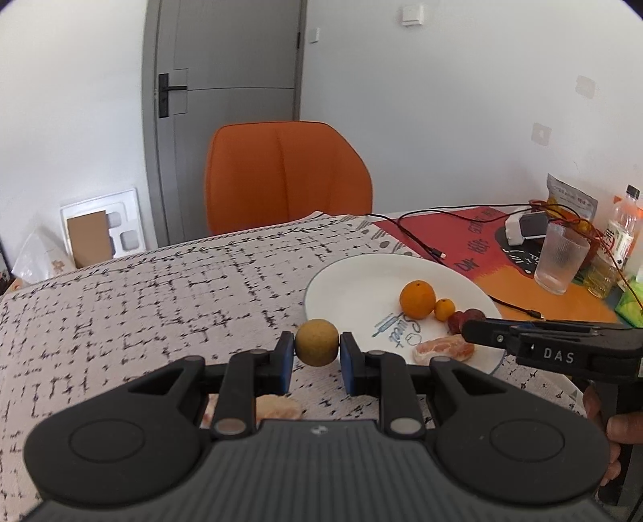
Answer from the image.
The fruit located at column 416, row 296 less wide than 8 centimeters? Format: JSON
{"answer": true}
